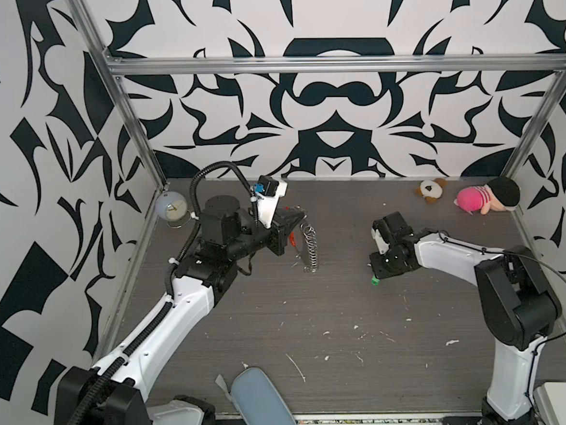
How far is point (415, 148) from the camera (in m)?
1.202
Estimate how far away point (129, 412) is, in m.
0.400
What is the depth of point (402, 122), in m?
1.129
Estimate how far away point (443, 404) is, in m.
0.805
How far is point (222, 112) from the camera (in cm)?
109.0
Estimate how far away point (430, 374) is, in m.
0.843
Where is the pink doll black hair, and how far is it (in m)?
(501, 193), 1.120 m
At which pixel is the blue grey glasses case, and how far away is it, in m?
(257, 396), 0.781 m
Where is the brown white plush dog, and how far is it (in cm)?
(430, 191), 118.3 cm
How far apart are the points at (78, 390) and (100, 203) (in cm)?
66.9
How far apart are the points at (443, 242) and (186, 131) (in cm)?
85.5
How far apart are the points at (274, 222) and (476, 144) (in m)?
0.817
